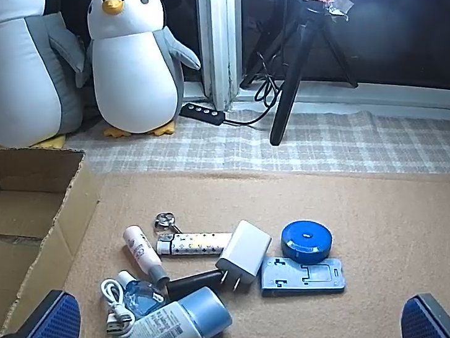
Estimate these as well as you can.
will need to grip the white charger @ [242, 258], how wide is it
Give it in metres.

Approx. 0.035 m

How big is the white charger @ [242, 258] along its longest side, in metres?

Approx. 0.062 m

